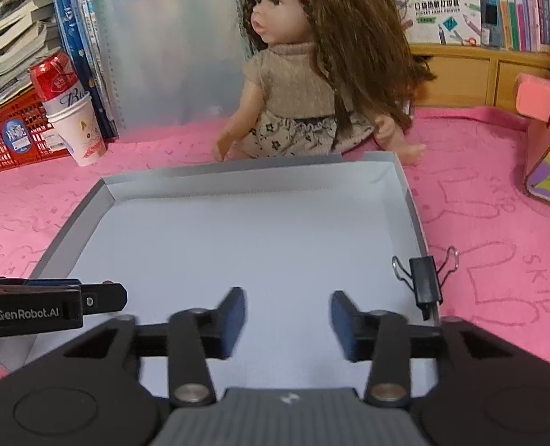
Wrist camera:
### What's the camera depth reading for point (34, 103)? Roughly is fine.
454 millimetres

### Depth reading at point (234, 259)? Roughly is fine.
256 millimetres

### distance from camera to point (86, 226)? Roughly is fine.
305 millimetres

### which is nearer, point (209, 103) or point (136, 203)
point (136, 203)

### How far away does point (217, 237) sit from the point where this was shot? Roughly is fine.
276 millimetres

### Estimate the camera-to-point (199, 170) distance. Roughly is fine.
314 millimetres

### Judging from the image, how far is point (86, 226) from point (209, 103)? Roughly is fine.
237 millimetres

